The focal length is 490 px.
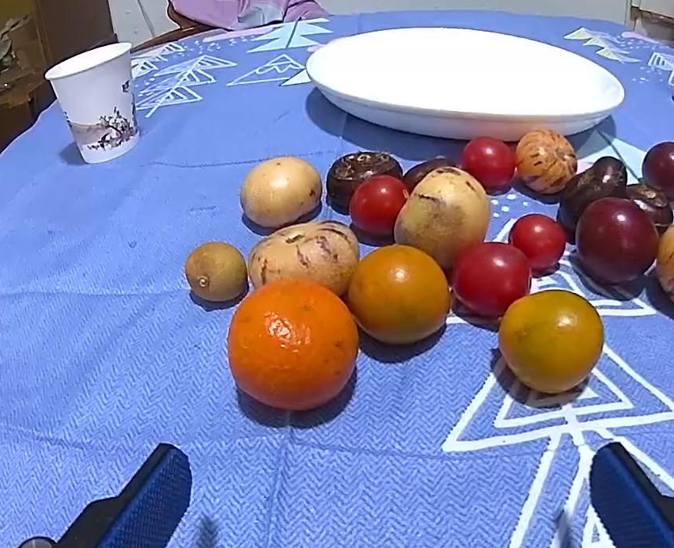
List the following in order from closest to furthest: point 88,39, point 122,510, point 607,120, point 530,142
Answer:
point 122,510, point 530,142, point 607,120, point 88,39

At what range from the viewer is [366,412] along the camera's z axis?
16.8cm

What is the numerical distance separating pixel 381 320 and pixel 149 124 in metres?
0.335

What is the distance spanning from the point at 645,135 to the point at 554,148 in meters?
0.160

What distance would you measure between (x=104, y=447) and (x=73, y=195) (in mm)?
225

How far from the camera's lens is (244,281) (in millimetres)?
216

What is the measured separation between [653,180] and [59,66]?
0.450 m

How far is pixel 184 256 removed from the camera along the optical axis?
0.247 meters

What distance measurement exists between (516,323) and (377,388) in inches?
2.21

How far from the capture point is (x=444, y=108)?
27.1 cm

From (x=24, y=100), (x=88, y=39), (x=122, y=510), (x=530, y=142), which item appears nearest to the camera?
(x=122, y=510)

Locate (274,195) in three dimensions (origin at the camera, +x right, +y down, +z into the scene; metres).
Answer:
(-0.032, -0.040, 0.246)

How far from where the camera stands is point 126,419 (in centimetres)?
16.8

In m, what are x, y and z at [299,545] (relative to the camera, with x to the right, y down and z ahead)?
(-0.013, 0.080, 0.128)

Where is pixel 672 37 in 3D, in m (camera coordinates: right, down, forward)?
(1.136, -0.870, 1.264)

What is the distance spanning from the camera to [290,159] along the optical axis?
258mm

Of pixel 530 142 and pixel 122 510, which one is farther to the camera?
pixel 530 142

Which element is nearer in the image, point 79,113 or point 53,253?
point 53,253

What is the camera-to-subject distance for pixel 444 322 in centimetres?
19.7

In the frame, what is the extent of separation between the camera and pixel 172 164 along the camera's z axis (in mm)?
332

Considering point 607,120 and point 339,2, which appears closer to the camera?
point 607,120

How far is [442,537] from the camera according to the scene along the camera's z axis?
12.5cm

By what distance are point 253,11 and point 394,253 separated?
1.119 meters
